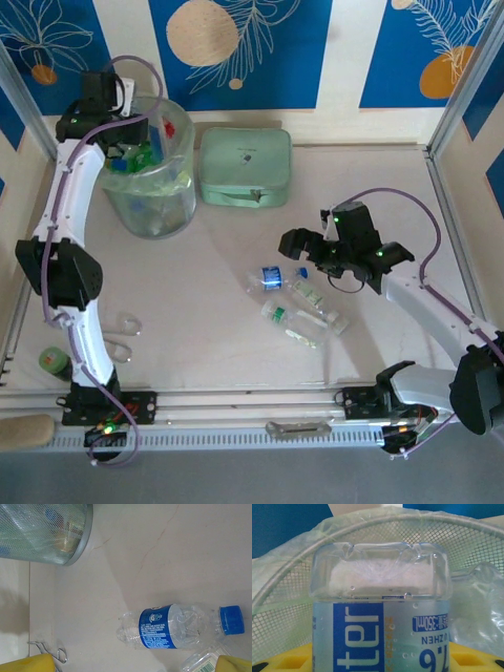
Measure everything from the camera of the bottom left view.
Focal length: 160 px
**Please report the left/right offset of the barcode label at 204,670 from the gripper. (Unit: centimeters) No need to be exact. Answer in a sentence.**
The left/right gap between the gripper fingers and the barcode label at 204,670 measures 7 centimeters to the right.

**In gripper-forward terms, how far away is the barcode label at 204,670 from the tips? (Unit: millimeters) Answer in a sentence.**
Depth-wise, along the approach, the barcode label at 204,670 lies in front of the fingers by 44 millimeters.

